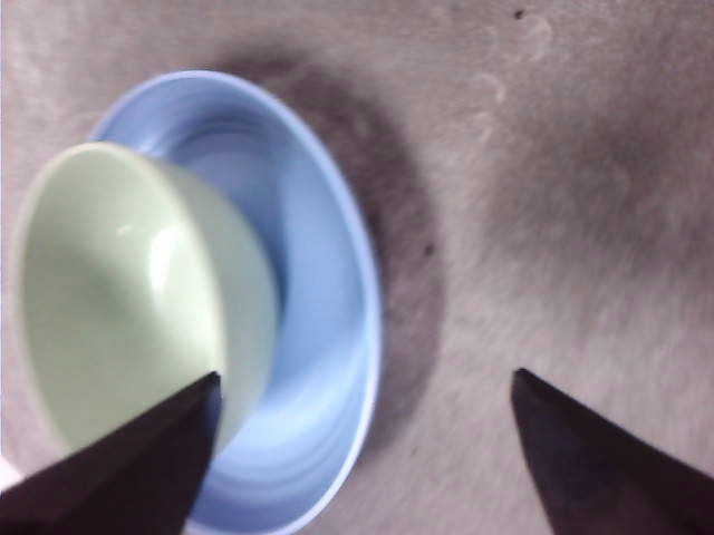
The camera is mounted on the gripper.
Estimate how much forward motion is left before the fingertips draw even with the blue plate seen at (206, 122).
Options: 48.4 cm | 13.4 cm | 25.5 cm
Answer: 13.4 cm
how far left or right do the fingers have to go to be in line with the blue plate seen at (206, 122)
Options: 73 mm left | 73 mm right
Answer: 73 mm left
